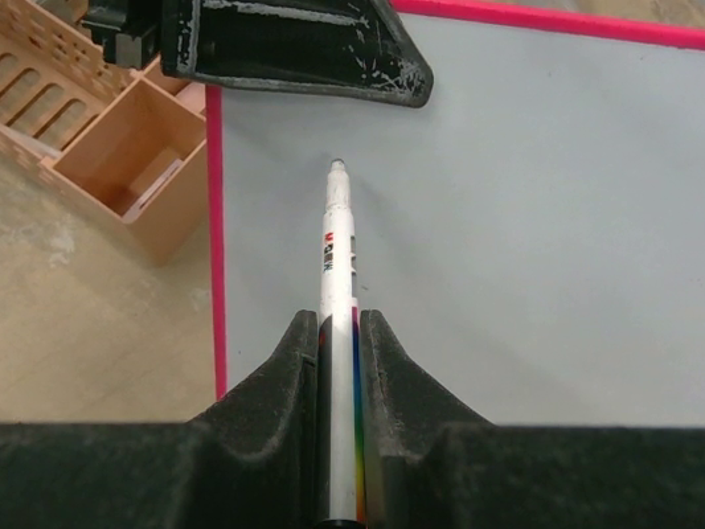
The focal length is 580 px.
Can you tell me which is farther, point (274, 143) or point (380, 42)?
point (274, 143)

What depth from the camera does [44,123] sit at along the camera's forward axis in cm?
43.9

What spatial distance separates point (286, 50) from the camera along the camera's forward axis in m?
0.183

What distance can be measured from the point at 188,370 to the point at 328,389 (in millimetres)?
332

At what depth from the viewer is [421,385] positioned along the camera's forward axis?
0.311ft

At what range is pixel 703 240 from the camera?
0.247m

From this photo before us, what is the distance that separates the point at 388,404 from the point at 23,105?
0.465m

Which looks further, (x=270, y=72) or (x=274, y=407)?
(x=270, y=72)

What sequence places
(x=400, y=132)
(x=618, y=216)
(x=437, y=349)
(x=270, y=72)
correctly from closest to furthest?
(x=270, y=72) → (x=400, y=132) → (x=618, y=216) → (x=437, y=349)

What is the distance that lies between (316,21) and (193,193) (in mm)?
232

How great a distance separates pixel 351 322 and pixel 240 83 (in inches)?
3.60

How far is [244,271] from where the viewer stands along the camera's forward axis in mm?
260

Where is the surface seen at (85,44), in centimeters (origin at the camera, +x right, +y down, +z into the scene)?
(-18.0, -14.8, 38.2)

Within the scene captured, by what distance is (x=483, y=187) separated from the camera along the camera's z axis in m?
0.231

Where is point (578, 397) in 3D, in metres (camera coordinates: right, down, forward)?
(0.121, 0.071, 0.308)

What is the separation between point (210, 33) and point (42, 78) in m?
0.351

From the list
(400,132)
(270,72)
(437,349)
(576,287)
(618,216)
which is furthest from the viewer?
(437,349)

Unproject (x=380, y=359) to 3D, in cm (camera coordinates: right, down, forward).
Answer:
(0.5, 1.8, 10.7)

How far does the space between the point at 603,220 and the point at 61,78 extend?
419 millimetres

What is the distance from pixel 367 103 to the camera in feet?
0.690

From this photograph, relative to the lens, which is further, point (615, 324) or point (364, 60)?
point (615, 324)

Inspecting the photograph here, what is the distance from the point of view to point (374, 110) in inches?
8.34

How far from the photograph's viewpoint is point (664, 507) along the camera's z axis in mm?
31
